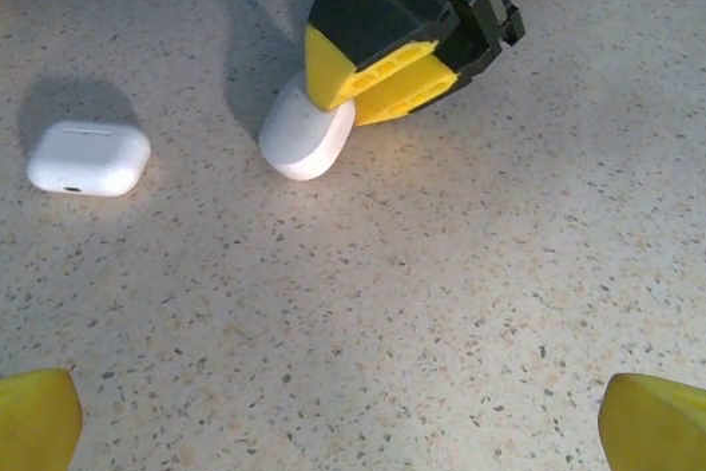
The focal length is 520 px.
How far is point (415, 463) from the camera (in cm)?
19.6
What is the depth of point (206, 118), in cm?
31.0
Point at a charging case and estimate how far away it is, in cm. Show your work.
Pixel: (84, 158)
Edge pixels: (31, 152), (144, 164)
Span in the image = sqrt((144 - 31)**2 + (164 - 152)**2) = 114 px
Real span ~ 5.7 cm
Distance = focal length * real span / span in the image = 520 * 5.7 / 114 = 26.0 cm
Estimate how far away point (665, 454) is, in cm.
7.7
